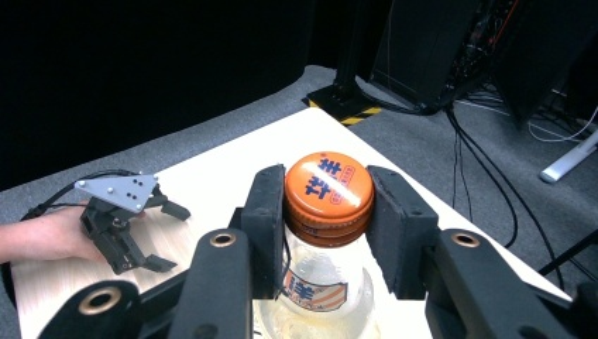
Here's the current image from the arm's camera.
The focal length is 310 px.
What's the depth to point (x=191, y=125) (m)? Answer in JSON. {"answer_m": 1.29}
Which is at less depth: point (x=45, y=191) or point (x=554, y=194)? Answer in JSON. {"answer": "point (x=45, y=191)"}
Estimate the true distance between point (x=476, y=50) and point (x=416, y=205). (Unit: m) Answer in JSON. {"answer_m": 1.97}
From this vantage point, how far off is point (x=435, y=141) (m)? Answer in JSON. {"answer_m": 1.57}
Calculate the distance from point (x=45, y=191) to point (x=531, y=41). (Unit: m) Answer in JSON. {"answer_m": 2.30}
How far from the camera would you say point (x=476, y=50) is (m)? Answer in JSON. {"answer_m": 1.68}
delta depth point (x=531, y=41) vs point (x=416, y=205) (m)? Answer in JSON. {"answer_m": 1.47}
